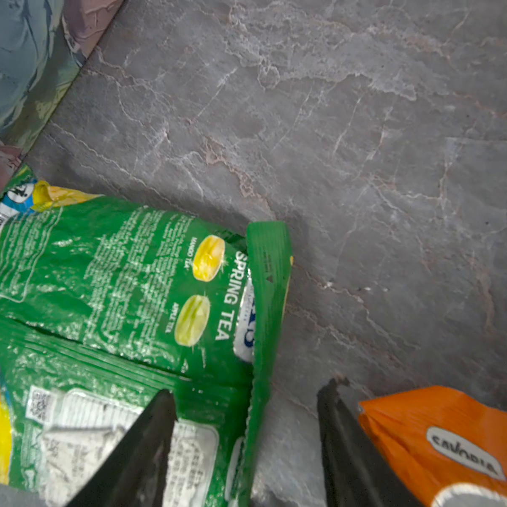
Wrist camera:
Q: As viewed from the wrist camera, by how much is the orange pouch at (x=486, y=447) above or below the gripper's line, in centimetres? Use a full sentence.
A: In the wrist view, the vertical jog that puts the tool tip in line with the orange pouch at (x=486, y=447) is 1.4 cm down.
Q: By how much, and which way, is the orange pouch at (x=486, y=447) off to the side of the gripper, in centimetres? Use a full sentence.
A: The left-right offset of the orange pouch at (x=486, y=447) with respect to the end effector is 8.3 cm right.
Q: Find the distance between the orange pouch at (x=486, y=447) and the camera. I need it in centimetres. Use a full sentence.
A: The orange pouch at (x=486, y=447) lies at roughly 9.7 cm from the camera.
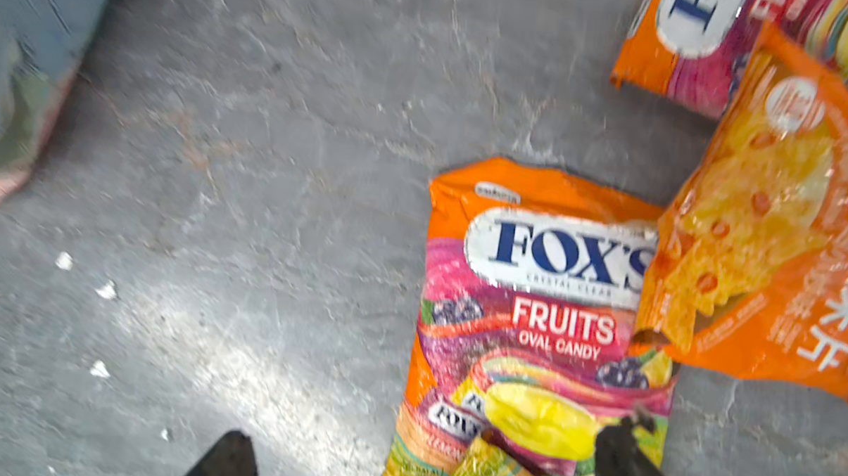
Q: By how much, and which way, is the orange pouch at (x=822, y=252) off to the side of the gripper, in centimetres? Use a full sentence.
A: The left-right offset of the orange pouch at (x=822, y=252) with respect to the end effector is 16.3 cm right.
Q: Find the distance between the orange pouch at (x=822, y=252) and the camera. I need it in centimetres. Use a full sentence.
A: The orange pouch at (x=822, y=252) lies at roughly 19.1 cm from the camera.
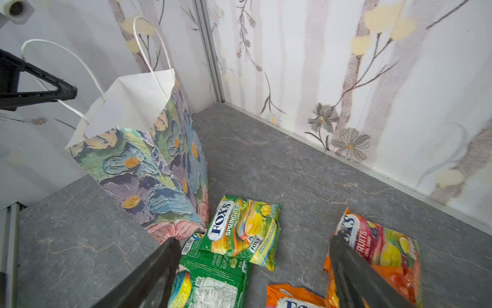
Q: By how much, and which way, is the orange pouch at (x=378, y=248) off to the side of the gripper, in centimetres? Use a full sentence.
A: The left-right offset of the orange pouch at (x=378, y=248) with respect to the end effector is 22.7 cm right.
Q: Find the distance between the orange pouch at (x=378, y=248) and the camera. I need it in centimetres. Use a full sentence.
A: The orange pouch at (x=378, y=248) lies at roughly 31.1 cm from the camera.
